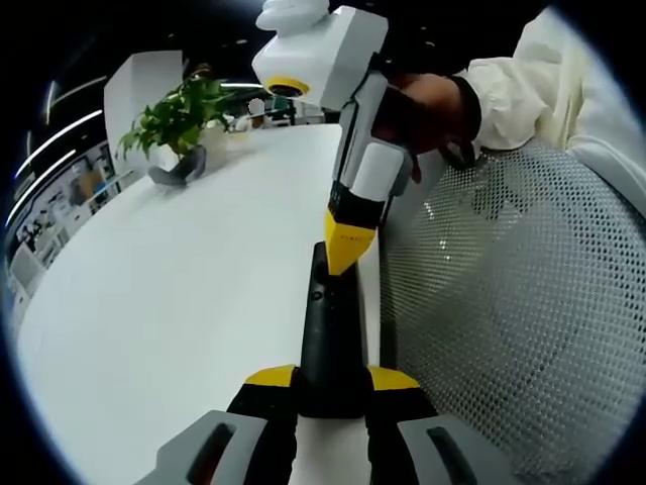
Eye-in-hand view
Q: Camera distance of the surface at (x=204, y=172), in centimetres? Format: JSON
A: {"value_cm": 47.8}
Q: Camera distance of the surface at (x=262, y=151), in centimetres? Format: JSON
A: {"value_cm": 60.3}
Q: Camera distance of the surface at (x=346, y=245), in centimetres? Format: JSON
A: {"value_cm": 13.6}
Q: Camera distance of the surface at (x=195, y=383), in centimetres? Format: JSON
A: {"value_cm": 10.9}
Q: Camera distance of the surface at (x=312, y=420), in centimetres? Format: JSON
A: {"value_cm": 9.2}
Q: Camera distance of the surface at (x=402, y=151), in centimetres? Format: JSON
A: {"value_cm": 9.3}
